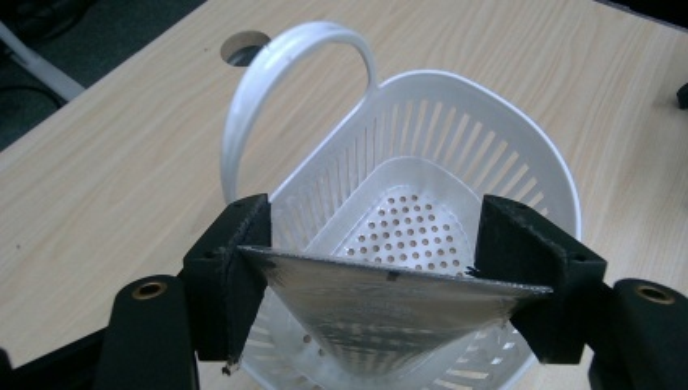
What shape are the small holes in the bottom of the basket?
Round
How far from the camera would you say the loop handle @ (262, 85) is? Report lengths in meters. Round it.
Looking through the camera, the loop handle @ (262, 85) is about 0.11 m away.
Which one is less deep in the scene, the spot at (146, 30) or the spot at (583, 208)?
In this photo, of the spot at (146, 30) and the spot at (583, 208), the one closer to the camera is the spot at (583, 208).
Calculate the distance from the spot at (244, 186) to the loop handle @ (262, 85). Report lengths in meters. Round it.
Straight-line distance, the spot at (244, 186) to the loop handle @ (262, 85): 0.17 m.
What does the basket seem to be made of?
Plastic
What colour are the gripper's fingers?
Black
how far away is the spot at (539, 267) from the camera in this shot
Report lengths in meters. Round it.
The spot at (539, 267) appears at a camera distance of 0.07 m.
